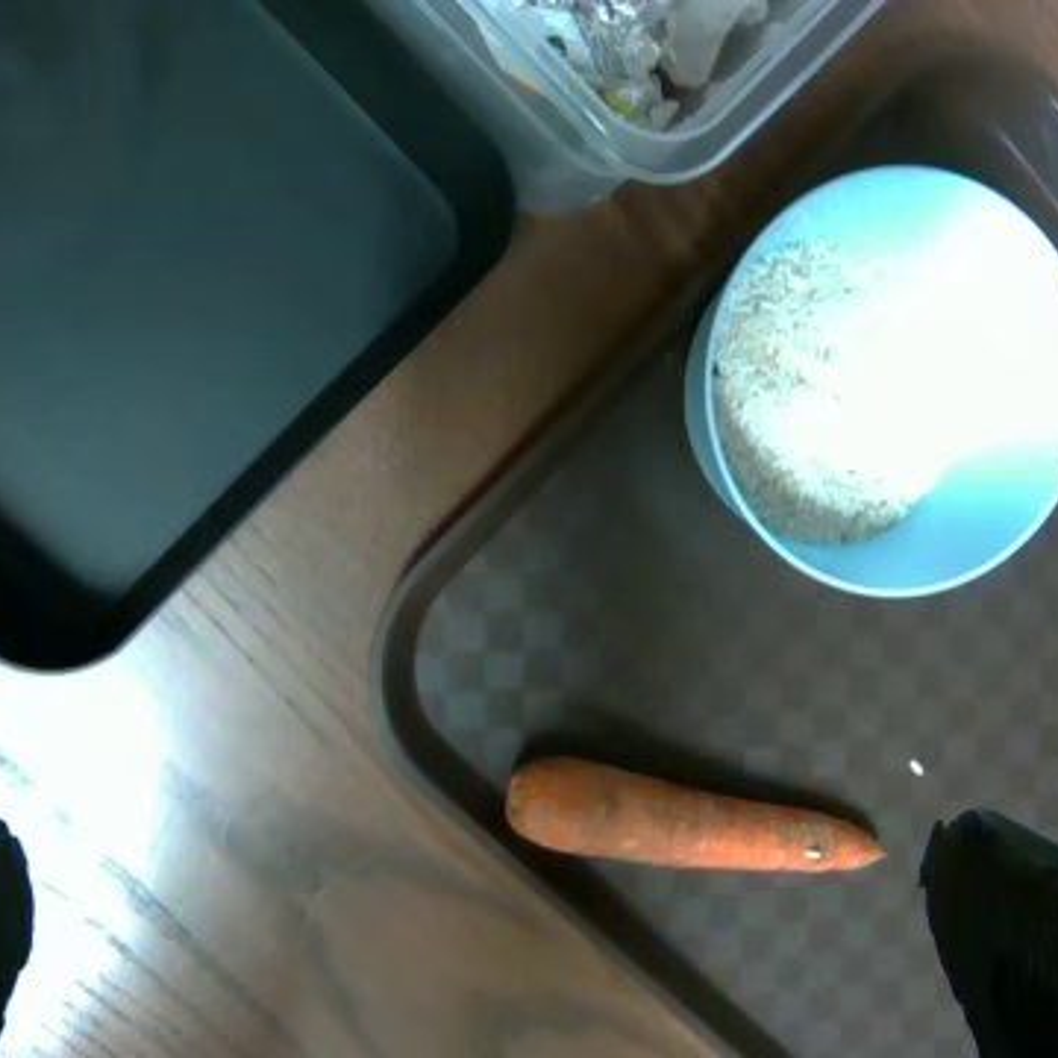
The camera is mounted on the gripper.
Operator: Determine whether the small orange carrot at pixel (x=592, y=809) is wider than 1 centimetre.
A: No
B: Yes
Robot: B
Operator: How far away does the light blue cup at pixel (x=906, y=216) sit from the point where this was shot?
A: 55.0 centimetres
B: 28.2 centimetres
C: 14.5 centimetres
Robot: B
